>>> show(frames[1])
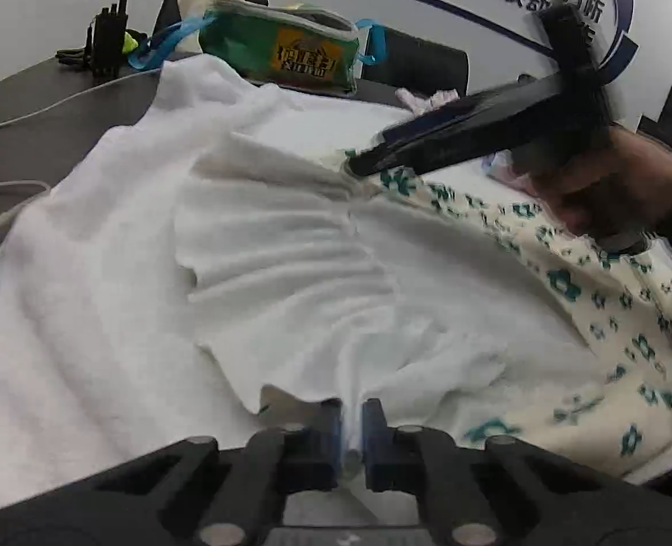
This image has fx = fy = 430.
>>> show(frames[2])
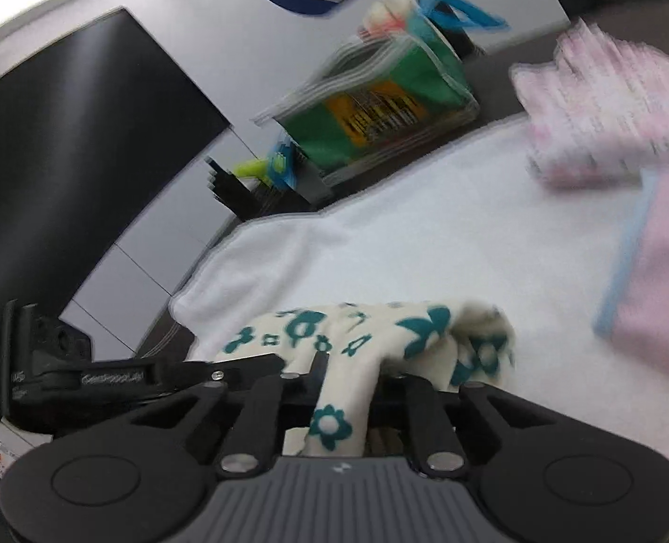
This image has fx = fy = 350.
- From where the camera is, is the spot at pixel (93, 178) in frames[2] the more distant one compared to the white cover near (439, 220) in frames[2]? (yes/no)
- yes
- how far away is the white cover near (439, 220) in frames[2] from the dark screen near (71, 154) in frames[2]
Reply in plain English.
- The direct distance between the dark screen near (71, 154) in frames[2] and the white cover near (439, 220) in frames[2] works out to 213.8 cm.
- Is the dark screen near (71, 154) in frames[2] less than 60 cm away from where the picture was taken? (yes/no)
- no
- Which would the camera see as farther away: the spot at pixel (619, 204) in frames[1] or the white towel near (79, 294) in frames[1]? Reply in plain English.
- Comparing the white towel near (79, 294) in frames[1] and the spot at pixel (619, 204) in frames[1], the more distant object is the spot at pixel (619, 204) in frames[1].
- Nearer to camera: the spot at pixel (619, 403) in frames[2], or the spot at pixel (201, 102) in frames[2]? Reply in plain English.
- Comparing how far the spot at pixel (619, 403) in frames[2] and the spot at pixel (201, 102) in frames[2] are from the camera, the nearer is the spot at pixel (619, 403) in frames[2].
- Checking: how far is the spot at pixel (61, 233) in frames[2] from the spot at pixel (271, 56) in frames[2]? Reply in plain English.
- Between the spot at pixel (61, 233) in frames[2] and the spot at pixel (271, 56) in frames[2], the distance is 191.4 cm.
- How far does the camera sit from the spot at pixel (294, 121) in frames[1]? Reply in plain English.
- The estimated depth of the spot at pixel (294, 121) in frames[1] from the camera is 54.1 cm.
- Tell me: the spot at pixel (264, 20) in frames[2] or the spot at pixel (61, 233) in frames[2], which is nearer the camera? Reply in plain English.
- Between the spot at pixel (264, 20) in frames[2] and the spot at pixel (61, 233) in frames[2], the one closer to the camera is the spot at pixel (61, 233) in frames[2].
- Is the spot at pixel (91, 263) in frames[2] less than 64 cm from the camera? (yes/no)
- no
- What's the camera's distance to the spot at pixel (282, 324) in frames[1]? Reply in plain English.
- Relative to the camera, the spot at pixel (282, 324) in frames[1] sits at a depth of 20.3 cm.
